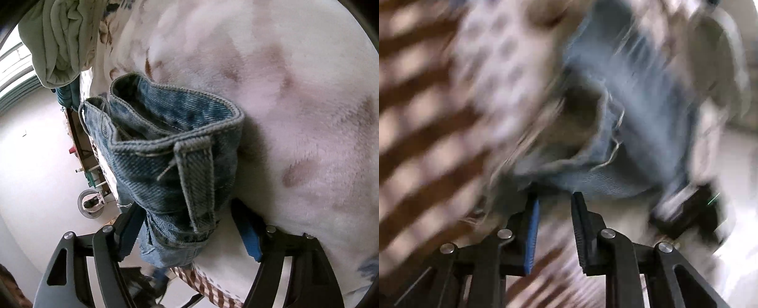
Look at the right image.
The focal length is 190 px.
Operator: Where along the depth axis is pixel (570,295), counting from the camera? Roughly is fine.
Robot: 22 cm
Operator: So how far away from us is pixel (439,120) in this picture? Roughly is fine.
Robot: 9 cm
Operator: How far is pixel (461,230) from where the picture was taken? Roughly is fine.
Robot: 11 cm
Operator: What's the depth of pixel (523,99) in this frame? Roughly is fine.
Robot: 13 cm
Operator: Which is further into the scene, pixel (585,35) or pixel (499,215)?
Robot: pixel (585,35)
